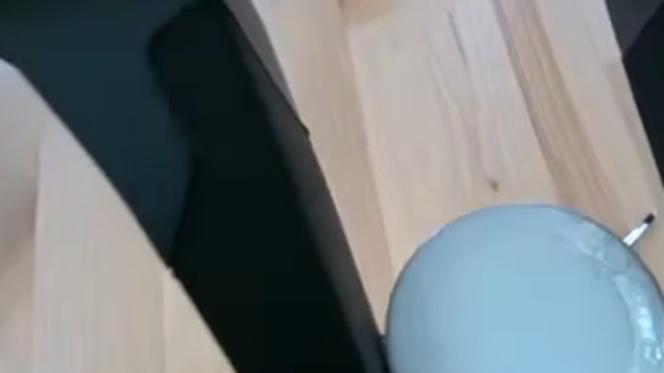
farther from camera: the surface at (x=437, y=293) than the surface at (x=456, y=108)?
A: No B: Yes
=> A
farther from camera: the surface at (x=313, y=348) than the surface at (x=138, y=315)?
A: No B: Yes
=> A
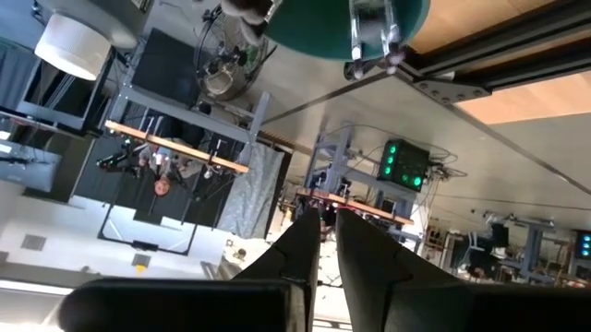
farther from camera: the surface at (x=116, y=143) than the surface at (x=446, y=183)?
A: Yes B: No
=> B
